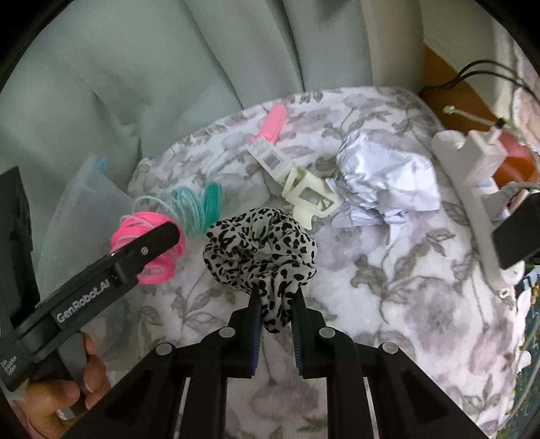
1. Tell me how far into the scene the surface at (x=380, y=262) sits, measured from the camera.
16.7 cm.
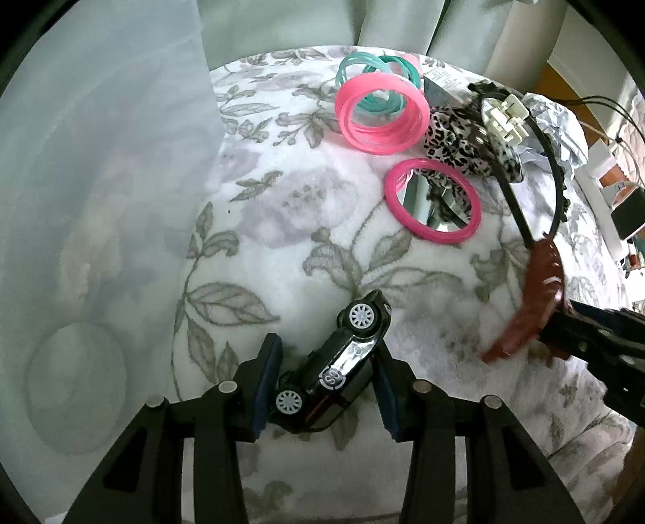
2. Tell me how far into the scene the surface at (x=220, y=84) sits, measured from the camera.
23.4 cm.
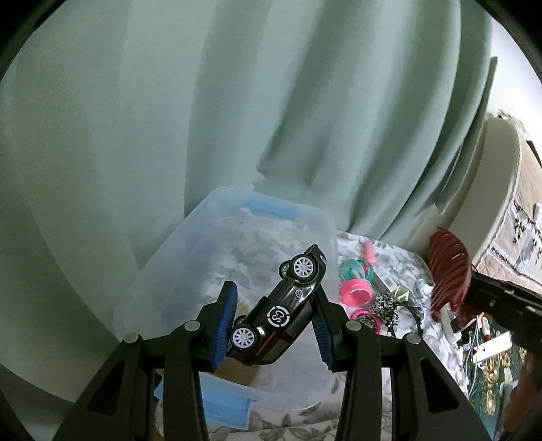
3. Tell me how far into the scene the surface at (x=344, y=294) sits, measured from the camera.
38.4 cm.
